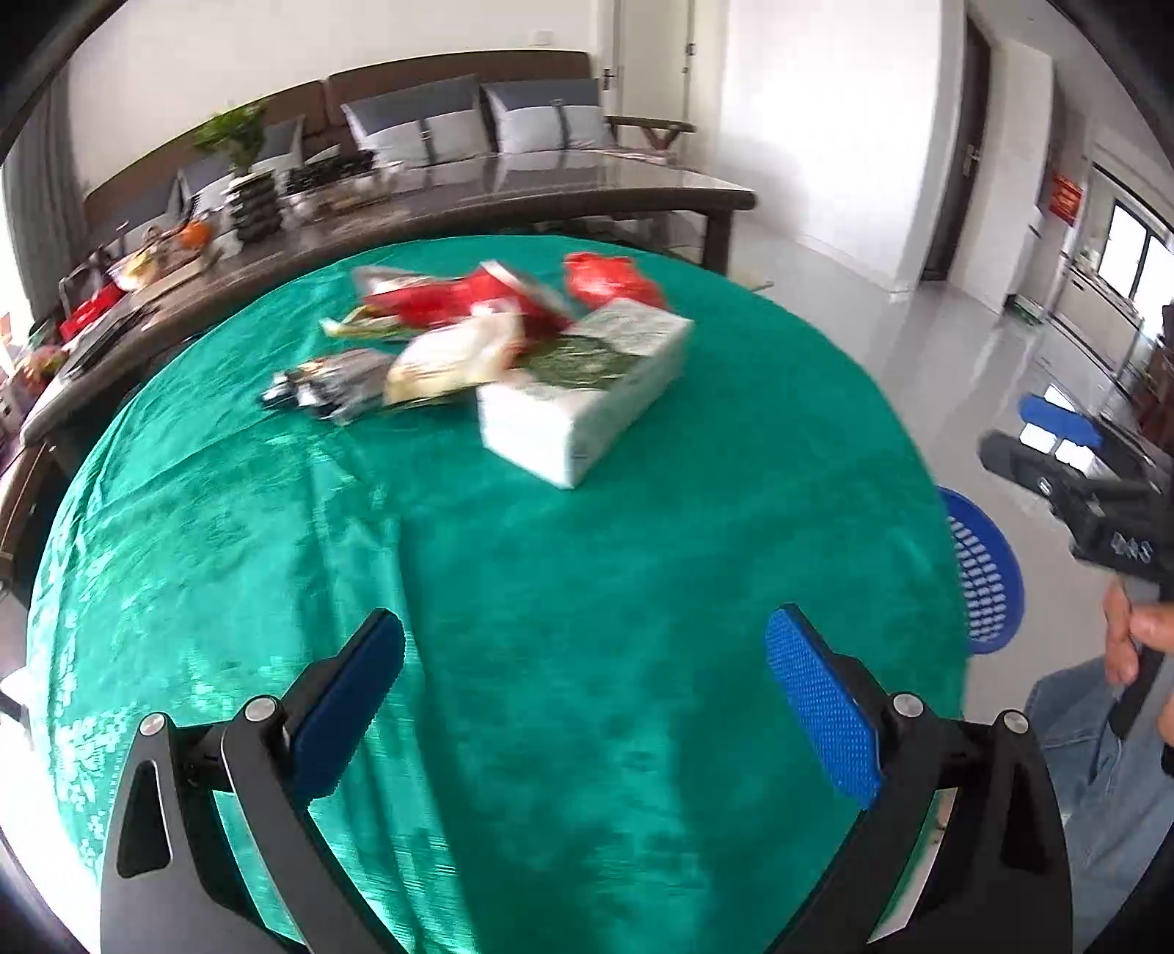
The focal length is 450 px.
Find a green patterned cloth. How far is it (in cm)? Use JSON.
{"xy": [585, 766], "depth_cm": 12.0}
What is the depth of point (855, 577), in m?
0.167
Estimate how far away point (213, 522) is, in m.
0.179
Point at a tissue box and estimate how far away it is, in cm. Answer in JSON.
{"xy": [560, 409], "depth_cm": 17.7}
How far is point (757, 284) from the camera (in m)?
1.010
